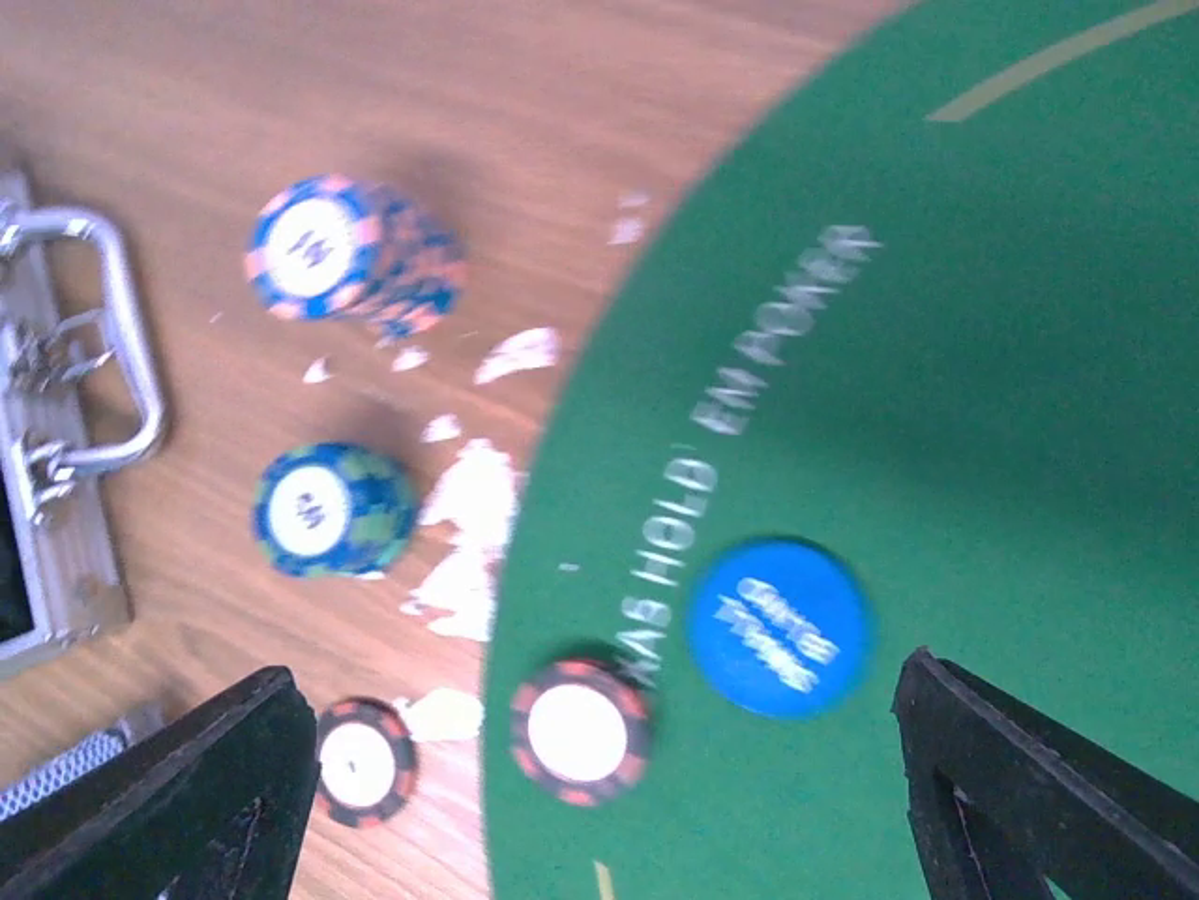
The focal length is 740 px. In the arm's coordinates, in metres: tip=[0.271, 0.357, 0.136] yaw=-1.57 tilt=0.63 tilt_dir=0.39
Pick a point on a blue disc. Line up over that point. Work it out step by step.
Blue disc: at (780, 619)
Going straight down, the gripper lands at: (715, 615)
Gap right in the picture ≈ 0.018 m
Gap up in the picture ≈ 0.000 m
Picture right, in the arm's axes = (cos(yaw), sin(yaw)) = (cos(-1.57), sin(-1.57)) = (0.001, -1.000)
Picture up, in the arm's axes = (-sin(yaw), cos(yaw)) = (1.000, 0.001)
Move = gap right · picture right + gap up · picture up = 0.018 · (0.001, -1.000) + 0.000 · (1.000, 0.001) = (0.000, -0.018) m
Goal = tip + move = (0.271, 0.357) + (0.000, -0.018) = (0.271, 0.339) m
Length of the move = √(0.000² + (-0.018)²) = 0.018 m
Already lined up (within 0.02 m)? 0.018 < 0.02, so yes
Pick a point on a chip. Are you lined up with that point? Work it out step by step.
Chip: at (581, 722)
Going straight down, the gripper lands at: (715, 615)
Gap right in the picture ≈ -0.038 m
Gap up in the picture ≈ -0.030 m
Picture right, in the arm's axes = (cos(yaw), sin(yaw)) = (cos(-1.57), sin(-1.57)) = (0.001, -1.000)
Picture up, in the arm's axes = (-sin(yaw), cos(yaw)) = (1.000, 0.001)
Move = gap right · picture right + gap up · picture up = -0.038 · (0.001, -1.000) + (-0.030) · (1.000, 0.001) = (-0.030, 0.038) m
Goal = tip + move = (0.271, 0.357) + (-0.030, 0.038) = (0.241, 0.395) m
Length of the move = √((-0.030)² + 0.038²) = 0.048 m
Lined up (within 0.02 m)? 0.048 ≥ 0.02, so no
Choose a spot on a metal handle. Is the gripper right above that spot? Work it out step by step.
Metal handle: at (51, 224)
Going straight down, the gripper lands at: (715, 615)
Gap right in the picture ≈ -0.241 m
Gap up in the picture ≈ 0.140 m
Picture right, in the arm's axes = (cos(yaw), sin(yaw)) = (cos(-1.57), sin(-1.57)) = (0.001, -1.000)
Picture up, in the arm's axes = (-sin(yaw), cos(yaw)) = (1.000, 0.001)
Move = gap right · picture right + gap up · picture up = -0.241 · (0.001, -1.000) + 0.140 · (1.000, 0.001) = (0.140, 0.241) m
Goal = tip + move = (0.271, 0.357) + (0.140, 0.241) = (0.411, 0.598) m
Length of the move = √(0.140² + 0.241²) = 0.279 m
Lined up (within 0.02 m)? 0.279 ≥ 0.02, so no
